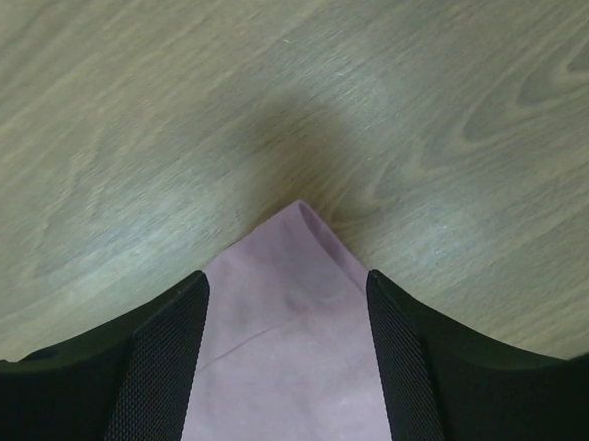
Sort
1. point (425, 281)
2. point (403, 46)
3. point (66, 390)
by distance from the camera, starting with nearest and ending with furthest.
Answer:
point (66, 390)
point (403, 46)
point (425, 281)

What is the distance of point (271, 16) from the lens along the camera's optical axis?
164mm

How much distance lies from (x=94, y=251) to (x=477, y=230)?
0.584ft

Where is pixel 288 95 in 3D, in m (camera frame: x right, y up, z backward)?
(-0.003, 0.053, -0.170)

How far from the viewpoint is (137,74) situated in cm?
17.0

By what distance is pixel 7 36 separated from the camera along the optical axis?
0.169 m

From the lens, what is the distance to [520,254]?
18.0cm

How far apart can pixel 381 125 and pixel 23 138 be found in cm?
15.9

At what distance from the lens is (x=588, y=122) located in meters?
0.167

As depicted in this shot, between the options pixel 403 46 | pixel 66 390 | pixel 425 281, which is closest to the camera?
pixel 66 390

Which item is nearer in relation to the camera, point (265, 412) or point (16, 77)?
point (16, 77)

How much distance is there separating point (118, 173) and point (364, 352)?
14.3 cm

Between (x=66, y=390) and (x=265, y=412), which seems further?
(x=265, y=412)

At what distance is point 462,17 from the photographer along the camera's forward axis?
16.1cm

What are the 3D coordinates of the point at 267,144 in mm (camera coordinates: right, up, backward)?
(-12, 33, -174)

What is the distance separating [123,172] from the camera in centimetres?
17.9

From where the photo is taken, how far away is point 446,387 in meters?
0.068

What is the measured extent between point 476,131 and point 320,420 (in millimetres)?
159

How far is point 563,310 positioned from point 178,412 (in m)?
0.177

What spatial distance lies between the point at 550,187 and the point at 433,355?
5.41 inches

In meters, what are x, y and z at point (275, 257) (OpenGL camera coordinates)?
(-0.009, -0.017, -0.184)

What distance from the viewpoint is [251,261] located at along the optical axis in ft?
0.608

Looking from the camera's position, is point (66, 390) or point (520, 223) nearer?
point (66, 390)
